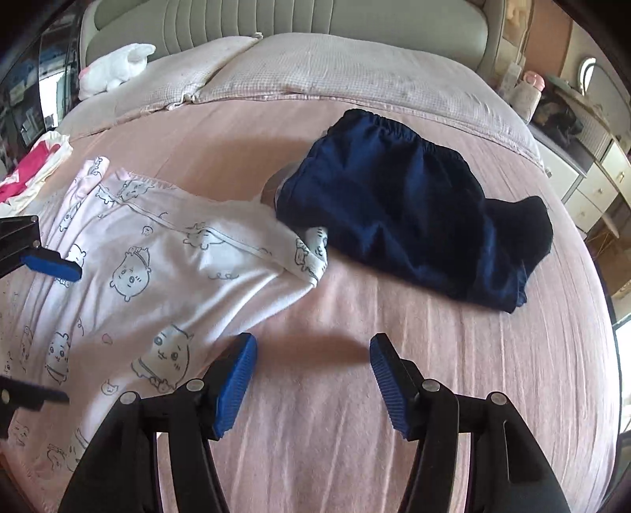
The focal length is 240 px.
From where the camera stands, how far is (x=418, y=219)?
152 millimetres

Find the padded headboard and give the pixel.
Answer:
(315, 15)

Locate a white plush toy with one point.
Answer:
[114, 68]

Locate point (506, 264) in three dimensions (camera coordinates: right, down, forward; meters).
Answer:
(0.138, -0.007, 0.136)

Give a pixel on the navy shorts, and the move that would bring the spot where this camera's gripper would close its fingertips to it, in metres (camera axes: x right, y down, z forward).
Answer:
[410, 220], offset (0.062, -0.071, 0.022)

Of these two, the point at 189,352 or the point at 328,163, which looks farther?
the point at 328,163

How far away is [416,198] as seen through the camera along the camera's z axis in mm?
159

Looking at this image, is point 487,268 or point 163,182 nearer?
point 487,268

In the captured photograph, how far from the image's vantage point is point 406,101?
30.4 centimetres

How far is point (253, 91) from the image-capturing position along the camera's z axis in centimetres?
30.7

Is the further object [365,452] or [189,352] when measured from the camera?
[189,352]

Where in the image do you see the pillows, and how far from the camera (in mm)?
(315,66), 305 mm

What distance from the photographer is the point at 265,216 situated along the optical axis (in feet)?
0.499

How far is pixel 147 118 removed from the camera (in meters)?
0.300

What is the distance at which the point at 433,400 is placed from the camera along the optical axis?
0.066 meters

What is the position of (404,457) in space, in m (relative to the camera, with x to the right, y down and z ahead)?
(0.047, 0.097, 0.095)

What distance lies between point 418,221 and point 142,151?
33.8cm

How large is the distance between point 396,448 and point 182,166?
29.9 cm

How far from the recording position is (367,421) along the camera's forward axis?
10.6 cm

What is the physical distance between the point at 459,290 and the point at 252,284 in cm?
12.9

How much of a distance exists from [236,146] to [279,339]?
21.5cm

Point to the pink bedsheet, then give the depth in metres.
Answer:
[355, 394], 0.113 metres
